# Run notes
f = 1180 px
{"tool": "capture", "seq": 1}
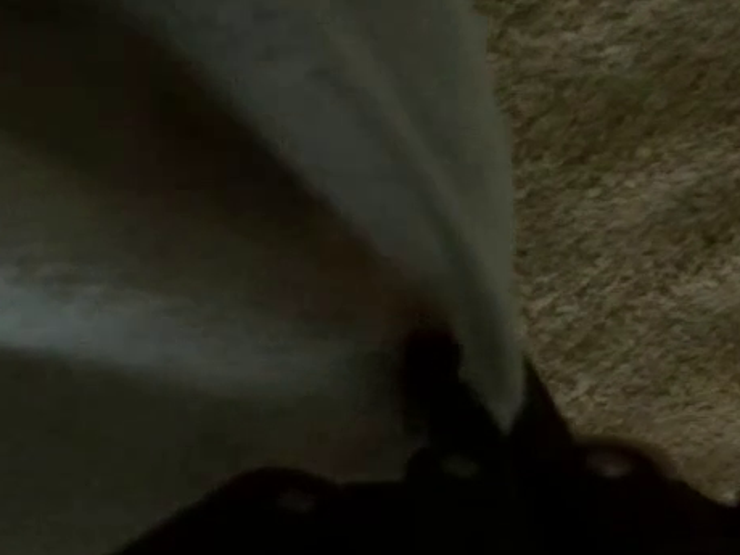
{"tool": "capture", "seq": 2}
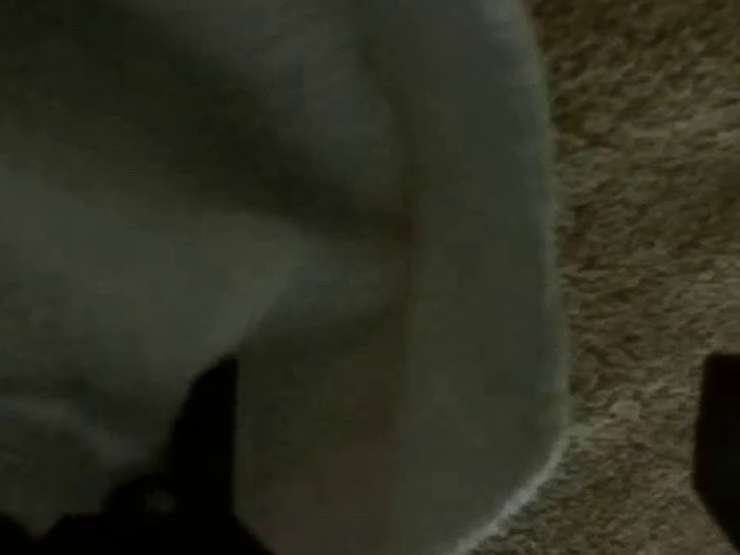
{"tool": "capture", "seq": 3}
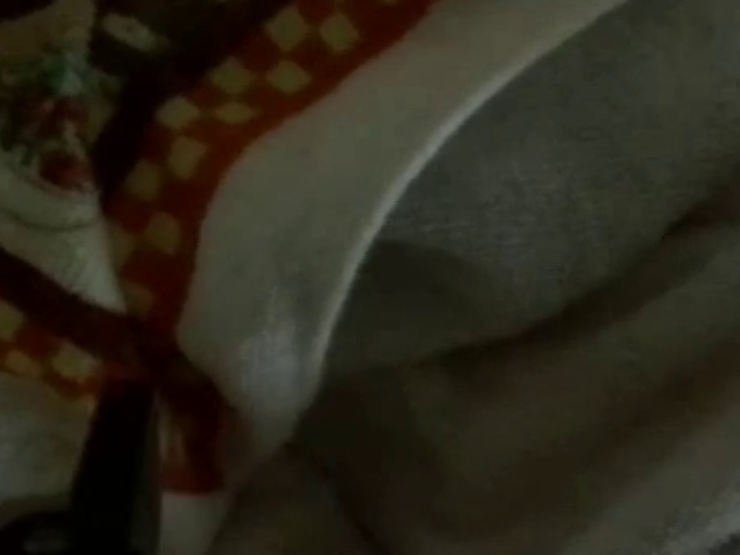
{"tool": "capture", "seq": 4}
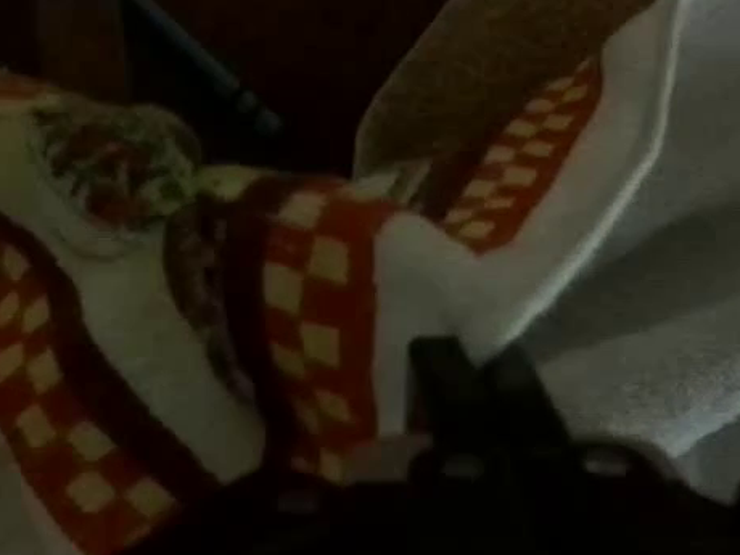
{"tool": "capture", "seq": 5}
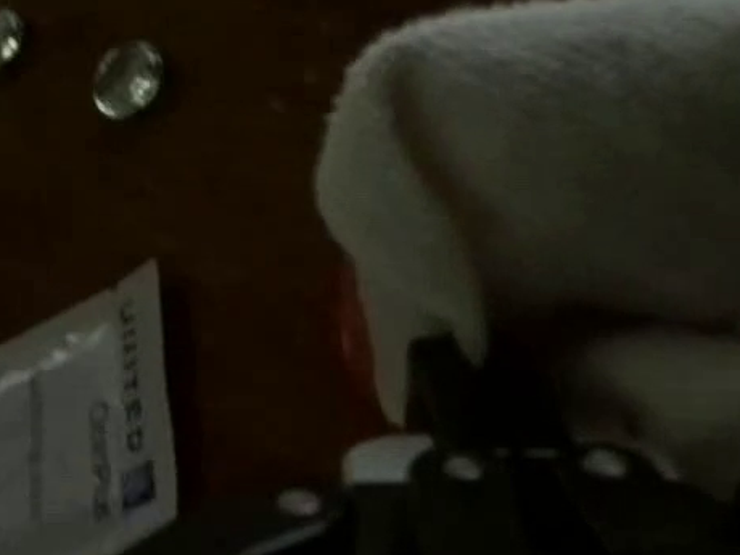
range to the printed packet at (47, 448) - 0.246 m.
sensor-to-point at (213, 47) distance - 0.265 m.
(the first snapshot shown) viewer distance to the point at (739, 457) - 0.358 m.
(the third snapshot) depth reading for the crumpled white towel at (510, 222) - 0.228 m.
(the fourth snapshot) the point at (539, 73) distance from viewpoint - 0.314 m.
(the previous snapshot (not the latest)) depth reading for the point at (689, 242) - 0.288 m.
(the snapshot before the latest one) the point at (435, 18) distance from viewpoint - 0.313 m.
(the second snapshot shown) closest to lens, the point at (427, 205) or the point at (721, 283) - The point at (427, 205).
